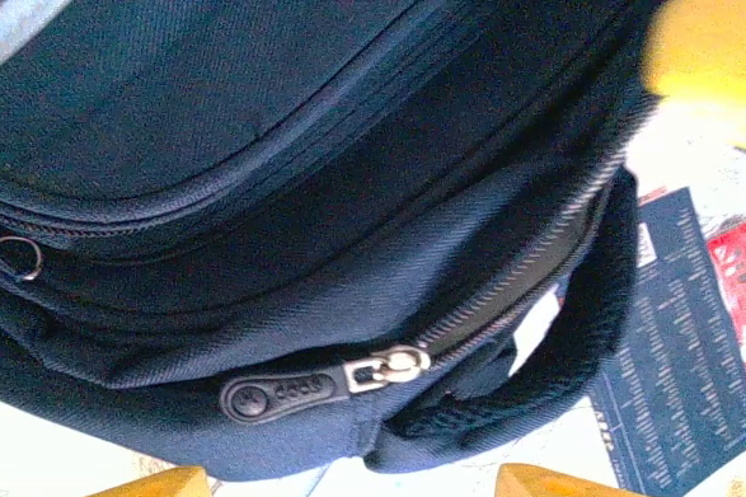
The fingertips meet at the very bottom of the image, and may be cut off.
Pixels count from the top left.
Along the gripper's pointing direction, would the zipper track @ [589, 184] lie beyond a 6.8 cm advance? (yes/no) no
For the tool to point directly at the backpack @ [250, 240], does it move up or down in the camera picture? up
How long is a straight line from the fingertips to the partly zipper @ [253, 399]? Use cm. 3.6 cm
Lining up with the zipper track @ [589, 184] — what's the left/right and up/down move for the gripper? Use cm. right 4.8 cm, up 5.0 cm
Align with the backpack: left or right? left
